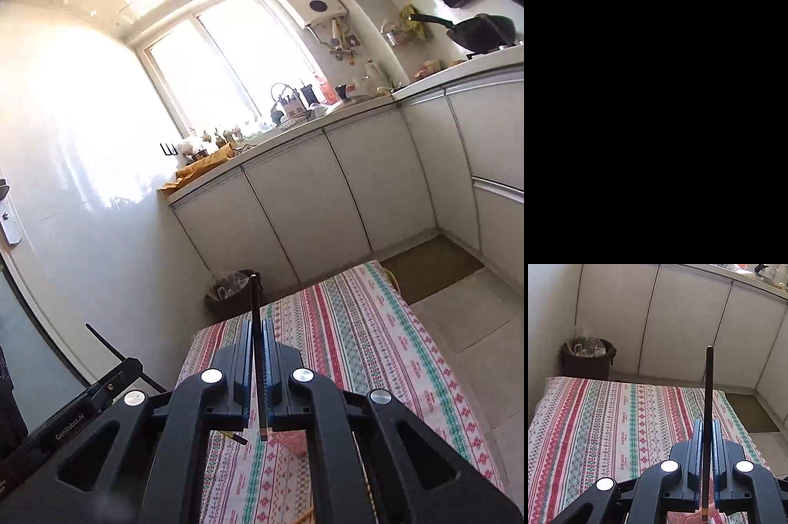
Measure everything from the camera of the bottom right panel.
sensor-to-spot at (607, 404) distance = 22 inches
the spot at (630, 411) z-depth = 22 inches
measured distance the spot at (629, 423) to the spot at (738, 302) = 35 inches
